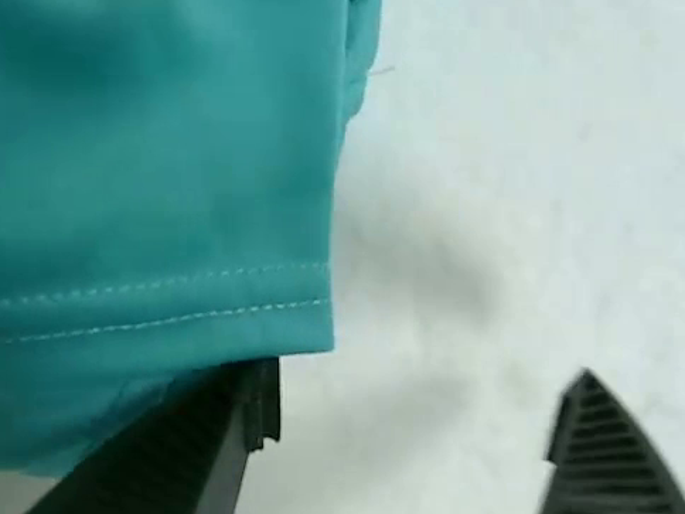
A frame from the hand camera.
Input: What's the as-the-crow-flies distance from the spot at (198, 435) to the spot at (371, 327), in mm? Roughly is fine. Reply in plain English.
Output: My estimate is 56 mm.
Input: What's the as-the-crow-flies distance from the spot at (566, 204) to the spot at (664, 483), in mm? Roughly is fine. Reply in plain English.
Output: My estimate is 65 mm.
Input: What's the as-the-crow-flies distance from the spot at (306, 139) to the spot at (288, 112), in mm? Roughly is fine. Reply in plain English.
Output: My estimate is 6 mm.
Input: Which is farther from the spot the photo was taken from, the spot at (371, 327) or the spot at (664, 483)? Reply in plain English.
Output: the spot at (371, 327)
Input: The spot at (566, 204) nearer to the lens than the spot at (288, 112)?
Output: No
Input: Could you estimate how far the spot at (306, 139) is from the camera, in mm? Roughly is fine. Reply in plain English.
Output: It's roughly 116 mm from the lens.
